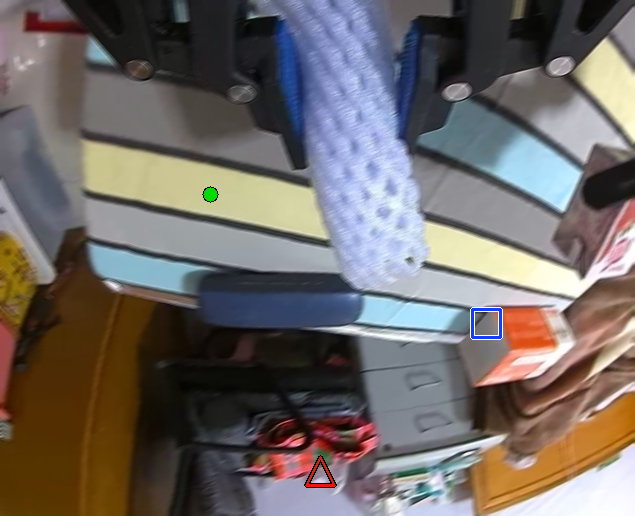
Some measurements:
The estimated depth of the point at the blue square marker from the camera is 0.370 m.
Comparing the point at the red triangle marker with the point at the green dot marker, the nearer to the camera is the point at the green dot marker.
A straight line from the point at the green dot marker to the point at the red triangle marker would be 0.990 m long.
